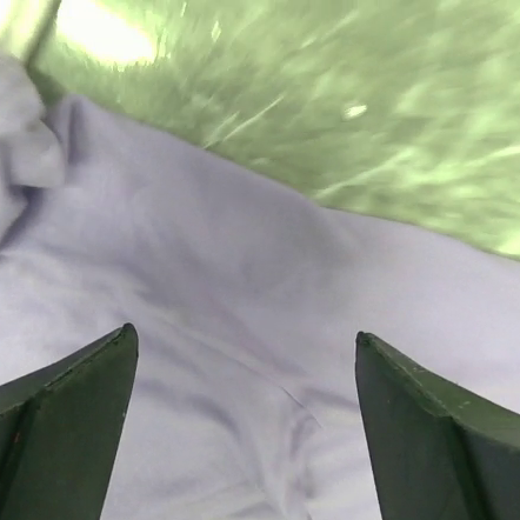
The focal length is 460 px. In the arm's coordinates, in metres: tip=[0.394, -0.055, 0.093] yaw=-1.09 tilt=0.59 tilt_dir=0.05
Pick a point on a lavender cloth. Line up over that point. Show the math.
Lavender cloth: at (247, 285)
Spot straight below the gripper: (207, 268)
Offset right in the picture: about 0.020 m
Offset up in the picture: about -0.010 m
Picture right, in the arm's axes = (cos(yaw), sin(yaw)) = (cos(-1.09), sin(-1.09)) = (0.462, -0.887)
Picture up, in the arm's axes = (-sin(yaw), cos(yaw)) = (0.887, 0.462)
Move = offset right * picture right + offset up * picture up = 0.020 * (0.462, -0.887) + (-0.010) * (0.887, 0.462) = (0.000, -0.022) m
Target = tip + move = (0.394, -0.055) + (0.000, -0.022) = (0.394, -0.077) m
Distance to move = sqrt(0.000^2 + (-0.022)^2) = 0.022 m
Already lined up (within 0.02 m)? 0.022 >= 0.02, so no
